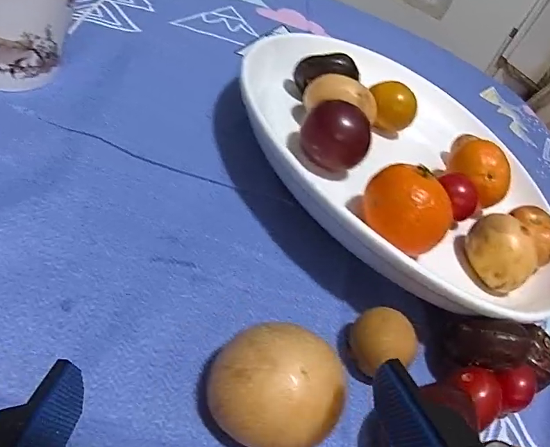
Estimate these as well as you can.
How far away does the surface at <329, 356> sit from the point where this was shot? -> 5.2 inches.
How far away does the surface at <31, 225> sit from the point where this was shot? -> 5.8 inches.
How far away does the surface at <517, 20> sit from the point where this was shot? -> 49.3 inches.
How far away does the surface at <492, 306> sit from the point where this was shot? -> 6.5 inches.
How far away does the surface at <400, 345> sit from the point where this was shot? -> 6.2 inches.
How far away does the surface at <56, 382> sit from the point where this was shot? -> 3.4 inches.
